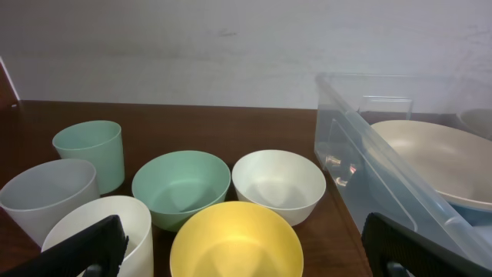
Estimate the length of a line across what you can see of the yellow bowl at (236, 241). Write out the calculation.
Real size: about 11.7 cm
Edge pixels: (175, 239), (297, 239)
Apparent size = 297 - 175 = 122 px
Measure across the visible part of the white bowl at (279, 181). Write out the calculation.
Real size: about 11.9 cm
Edge pixels: (237, 161), (317, 201)
Apparent size = sqrt((317 - 237)^2 + (201 - 161)^2) = 89 px
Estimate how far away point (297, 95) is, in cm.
61.3
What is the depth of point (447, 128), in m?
0.407
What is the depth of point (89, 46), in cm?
55.2
